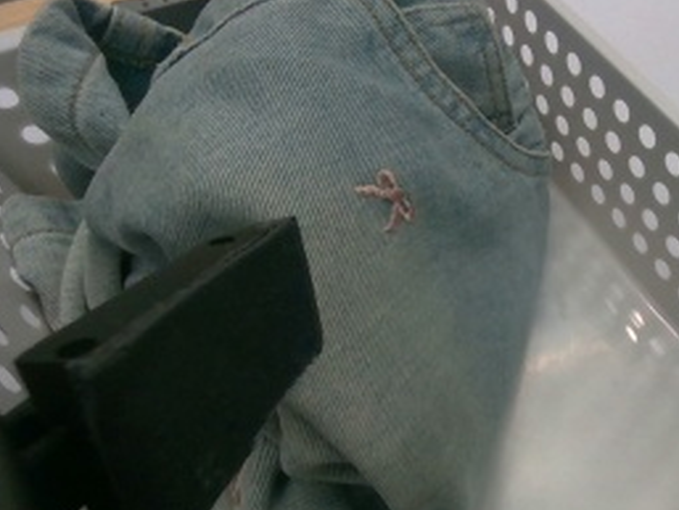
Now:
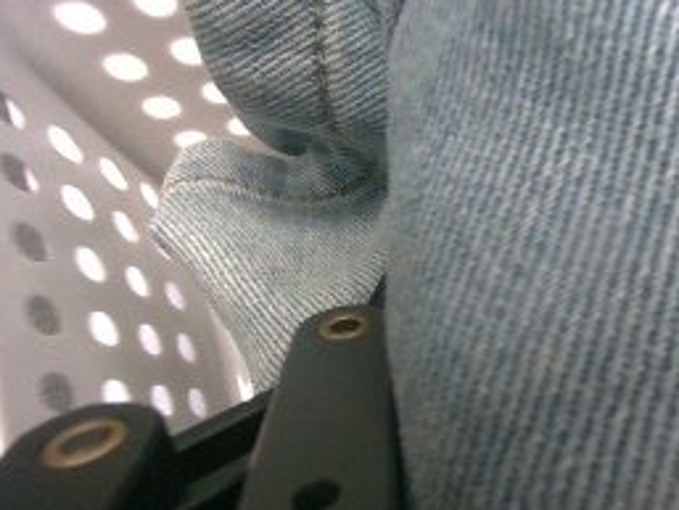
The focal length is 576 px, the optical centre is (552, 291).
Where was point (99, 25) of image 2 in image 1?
[14, 101]
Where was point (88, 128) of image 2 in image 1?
[6, 178]
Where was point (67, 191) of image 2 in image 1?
out of view
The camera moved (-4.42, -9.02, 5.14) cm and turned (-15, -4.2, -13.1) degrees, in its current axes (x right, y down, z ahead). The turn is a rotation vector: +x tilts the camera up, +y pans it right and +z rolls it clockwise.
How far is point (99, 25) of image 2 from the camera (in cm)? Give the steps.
In image 1: (14, 101)
Lens distortion: small
Without the rotation = (14, 101) rotated by (15, 4.2, 13.1) degrees = (89, -197)
Parallax in y = -197 - 25 = -222 px
Pixels from centre = -197 - 291 = -488 px
Depth = (focal length * move down - pixels from centre * move ahead) / parallax = (576 * (-9.02) - (-488) * 5.14) / (-222) = (-5195.52 - (-2508.32)) / (-222) = -2687.2 / (-222) = 12.1 cm
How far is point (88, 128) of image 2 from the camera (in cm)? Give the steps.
In image 1: (6, 178)
Lens distortion: small
Without the rotation = (6, 178) rotated by (15, 4.2, 13.1) degrees = (81, -105)
Parallax in y = -105 - 128 = -233 px
Pixels from centre = -105 - 291 = -396 px
Depth = (focal length * move down - pixels from centre * move ahead) / parallax = (576 * (-9.02) - (-396) * 5.14) / (-233) = (-5195.52 - (-2035.44)) / (-233) = -3160.08 / (-233) = 13.6 cm
